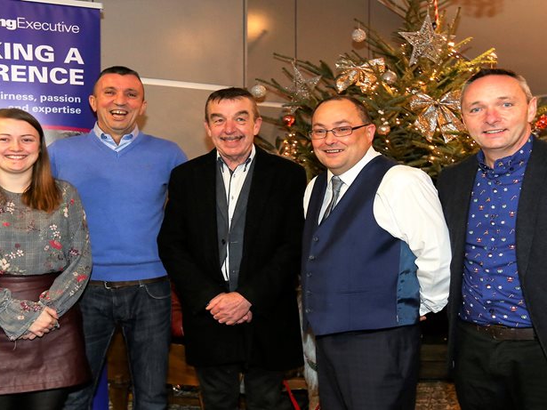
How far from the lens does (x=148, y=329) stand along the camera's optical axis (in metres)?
2.66

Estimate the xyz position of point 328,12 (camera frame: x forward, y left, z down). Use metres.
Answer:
(5.80, -0.52, -1.81)

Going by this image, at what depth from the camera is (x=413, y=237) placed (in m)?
2.13

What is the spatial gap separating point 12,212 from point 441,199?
1.58m

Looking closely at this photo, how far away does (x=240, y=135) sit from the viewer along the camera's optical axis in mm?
2531

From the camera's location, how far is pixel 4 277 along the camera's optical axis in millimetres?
2200

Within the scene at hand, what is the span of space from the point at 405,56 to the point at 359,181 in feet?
7.71

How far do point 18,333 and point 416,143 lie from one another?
102 inches

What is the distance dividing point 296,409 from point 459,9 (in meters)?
2.75

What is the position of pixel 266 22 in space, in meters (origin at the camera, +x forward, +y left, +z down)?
(5.27, 0.06, -1.56)

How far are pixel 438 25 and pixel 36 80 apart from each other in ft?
8.48

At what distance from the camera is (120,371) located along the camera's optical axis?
3.47 metres

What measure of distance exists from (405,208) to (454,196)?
21 cm

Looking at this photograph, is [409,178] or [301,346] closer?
[409,178]

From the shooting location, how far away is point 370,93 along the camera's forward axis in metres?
4.07

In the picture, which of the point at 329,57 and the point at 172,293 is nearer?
the point at 172,293

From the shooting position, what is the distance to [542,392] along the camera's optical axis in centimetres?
195

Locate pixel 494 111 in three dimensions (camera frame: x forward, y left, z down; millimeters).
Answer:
(2028, -719, -304)

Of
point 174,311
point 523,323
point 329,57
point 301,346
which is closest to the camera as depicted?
point 523,323

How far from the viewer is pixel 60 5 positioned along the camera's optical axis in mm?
3319

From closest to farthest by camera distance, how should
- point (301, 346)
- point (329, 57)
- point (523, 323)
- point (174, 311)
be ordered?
1. point (523, 323)
2. point (301, 346)
3. point (174, 311)
4. point (329, 57)

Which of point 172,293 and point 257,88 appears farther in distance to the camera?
point 257,88

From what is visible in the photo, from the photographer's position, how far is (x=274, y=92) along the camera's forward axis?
17.6 ft
